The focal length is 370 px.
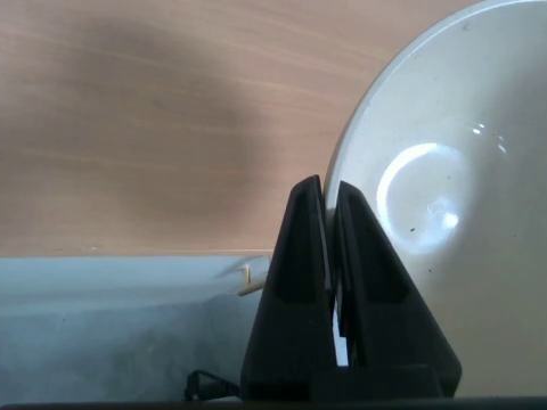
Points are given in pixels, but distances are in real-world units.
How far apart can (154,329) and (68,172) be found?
31.34 inches

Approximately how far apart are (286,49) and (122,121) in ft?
0.53

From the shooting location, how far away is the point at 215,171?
276 millimetres

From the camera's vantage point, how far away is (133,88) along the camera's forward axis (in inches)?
10.73

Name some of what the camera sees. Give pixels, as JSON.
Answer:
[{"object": "bowl", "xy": [505, 205]}]

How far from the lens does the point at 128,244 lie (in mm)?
240

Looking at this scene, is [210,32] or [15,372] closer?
[210,32]

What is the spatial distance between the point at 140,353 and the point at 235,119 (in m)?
0.81

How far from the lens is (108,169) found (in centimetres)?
24.9

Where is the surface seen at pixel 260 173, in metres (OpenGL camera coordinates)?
(-0.009, 0.024, -0.290)

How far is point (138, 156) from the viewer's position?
0.849 ft

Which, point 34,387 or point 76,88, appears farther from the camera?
point 34,387

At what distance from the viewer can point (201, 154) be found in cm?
27.6

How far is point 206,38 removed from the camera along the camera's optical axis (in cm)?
30.9

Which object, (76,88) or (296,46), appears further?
(296,46)

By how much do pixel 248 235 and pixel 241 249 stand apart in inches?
0.49

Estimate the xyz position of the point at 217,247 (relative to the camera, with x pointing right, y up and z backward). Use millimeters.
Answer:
(-38, -29, -259)

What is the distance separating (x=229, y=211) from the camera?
0.27 meters
